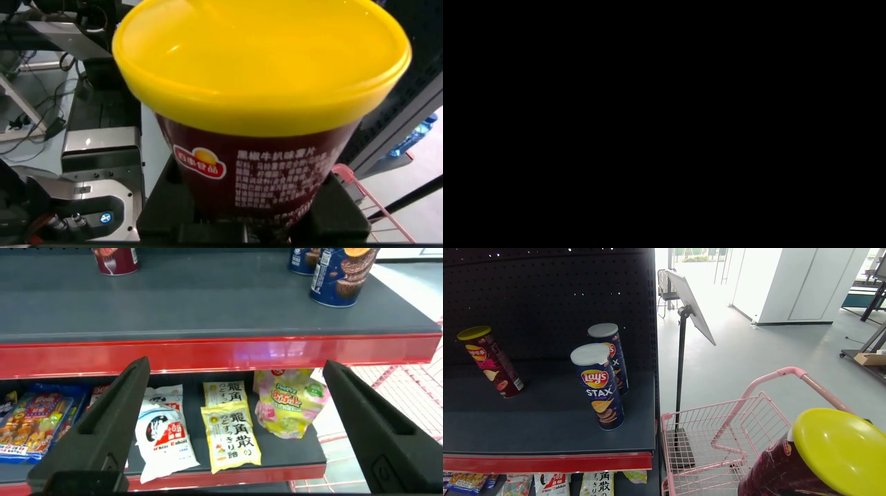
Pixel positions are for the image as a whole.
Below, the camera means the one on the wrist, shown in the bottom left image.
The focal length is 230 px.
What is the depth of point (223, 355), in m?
0.26
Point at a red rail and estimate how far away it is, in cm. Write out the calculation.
Location: (207, 355)
Opposite edges: (220, 339), (221, 370)
Size in pixels = √((221 - 220)² + (370 - 339)²) = 31 px
True size ≈ 3.6 cm
Distance from the camera = focal length · true size / size in pixels = 230 · 3.6 / 31 = 26.7 cm
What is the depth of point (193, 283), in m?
0.35
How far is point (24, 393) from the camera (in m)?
0.66
